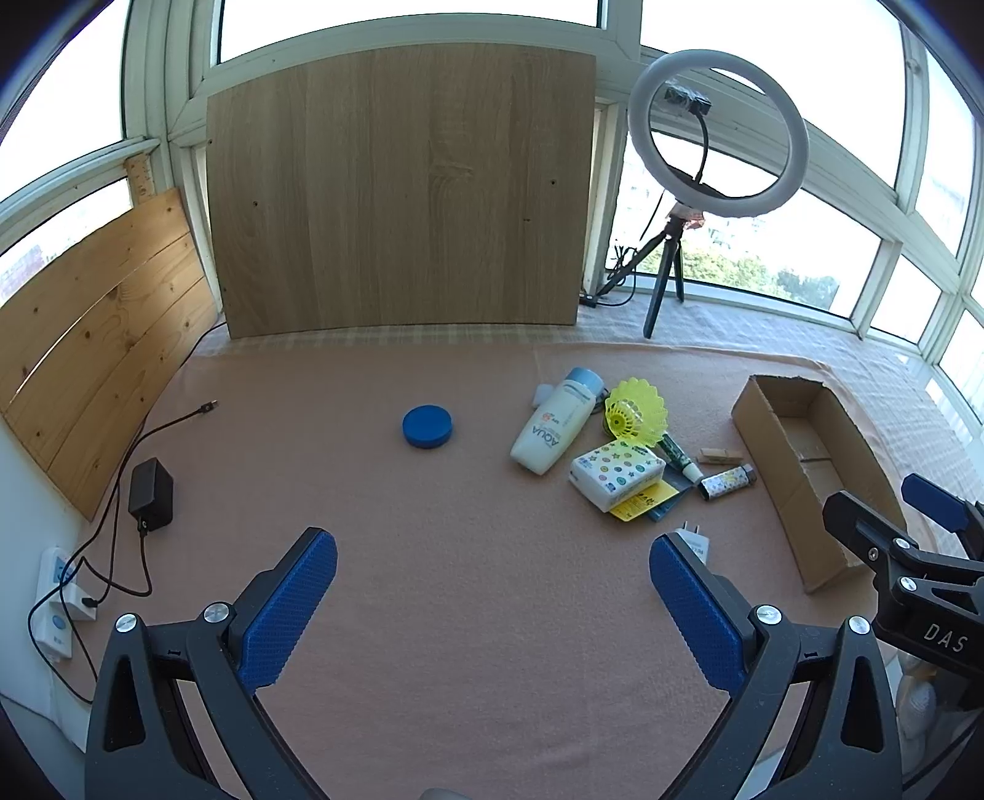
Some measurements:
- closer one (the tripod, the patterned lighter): The patterned lighter.
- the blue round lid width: 4.9 centimetres.
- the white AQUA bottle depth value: 35.3 centimetres.
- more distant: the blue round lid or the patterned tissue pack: The blue round lid.
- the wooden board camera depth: 38.8 centimetres.
